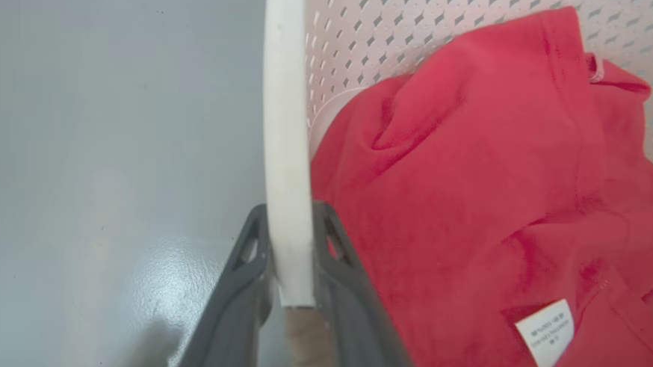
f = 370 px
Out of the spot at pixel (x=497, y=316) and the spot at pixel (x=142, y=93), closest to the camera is the spot at pixel (x=497, y=316).
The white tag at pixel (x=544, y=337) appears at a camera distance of 171 millimeters.
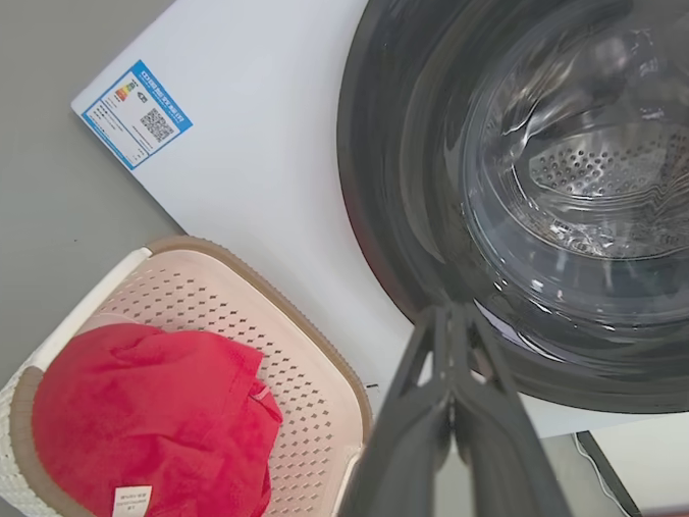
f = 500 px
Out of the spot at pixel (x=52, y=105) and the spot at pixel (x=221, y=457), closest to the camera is the spot at pixel (x=221, y=457).
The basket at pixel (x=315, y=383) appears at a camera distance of 563 millimeters.
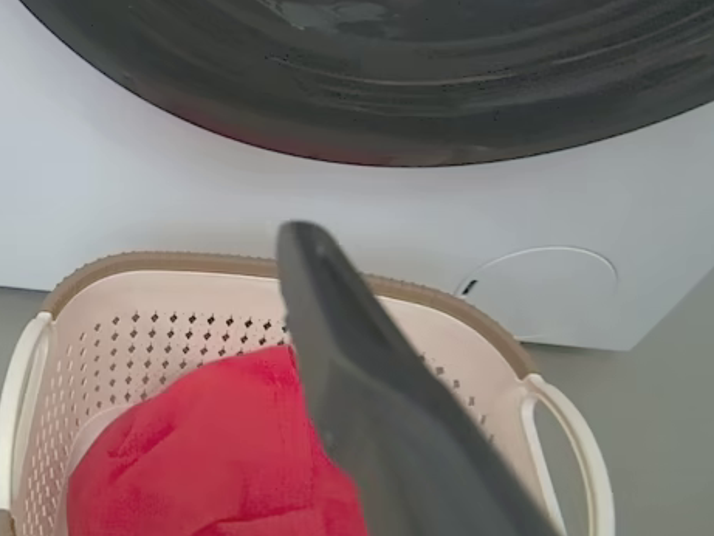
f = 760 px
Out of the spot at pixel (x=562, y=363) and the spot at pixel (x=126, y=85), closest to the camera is the spot at pixel (x=126, y=85).
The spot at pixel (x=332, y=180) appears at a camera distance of 511 millimeters.
